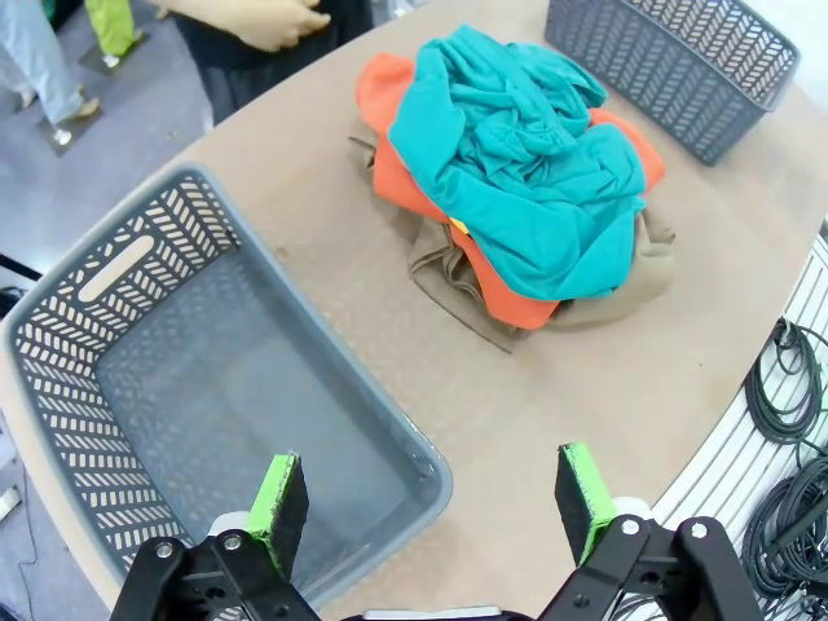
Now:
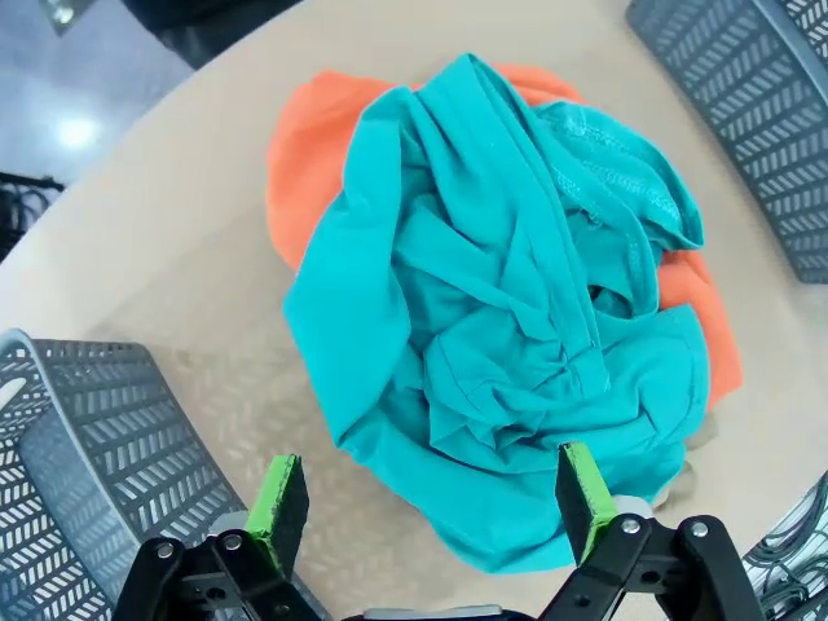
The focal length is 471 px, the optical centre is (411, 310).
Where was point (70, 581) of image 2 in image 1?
[136, 482]
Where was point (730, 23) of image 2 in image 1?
[600, 13]
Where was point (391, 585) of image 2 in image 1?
[467, 411]
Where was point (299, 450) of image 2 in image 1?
[379, 300]
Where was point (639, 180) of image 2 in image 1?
[562, 69]
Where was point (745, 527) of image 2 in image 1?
[740, 338]
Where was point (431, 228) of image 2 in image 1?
[464, 88]
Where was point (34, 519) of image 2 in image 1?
[106, 421]
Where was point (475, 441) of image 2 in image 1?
[509, 176]
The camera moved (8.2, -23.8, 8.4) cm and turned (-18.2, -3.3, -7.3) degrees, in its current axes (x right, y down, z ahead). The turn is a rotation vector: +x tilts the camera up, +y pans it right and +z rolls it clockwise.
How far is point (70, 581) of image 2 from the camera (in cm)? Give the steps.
In image 1: (136, 482)
Lens distortion: too large to triangulate
Depth ≈ 28.6 cm
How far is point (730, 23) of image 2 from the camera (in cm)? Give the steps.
In image 1: (600, 13)
Lens distortion: too large to triangulate
Depth ≈ 20.3 cm
